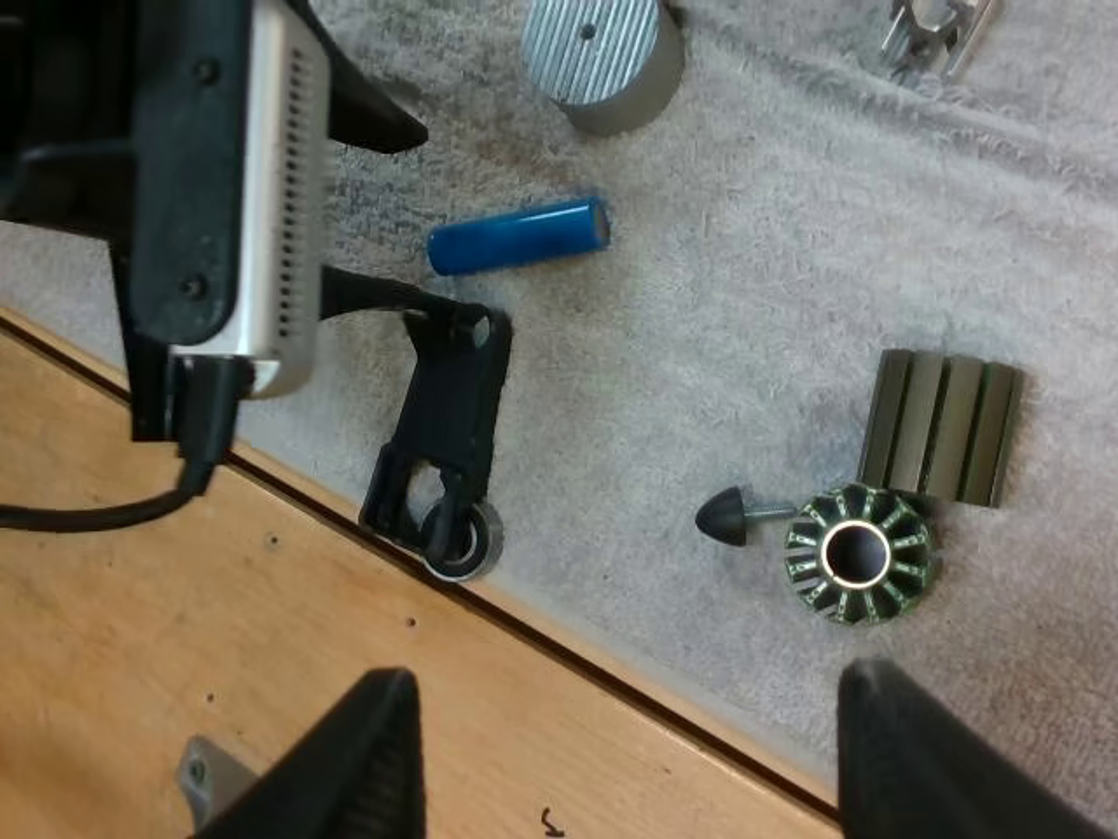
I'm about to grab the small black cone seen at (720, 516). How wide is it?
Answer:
0.017 metres
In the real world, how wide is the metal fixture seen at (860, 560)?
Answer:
0.040 metres
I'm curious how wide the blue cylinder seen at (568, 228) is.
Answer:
0.018 metres
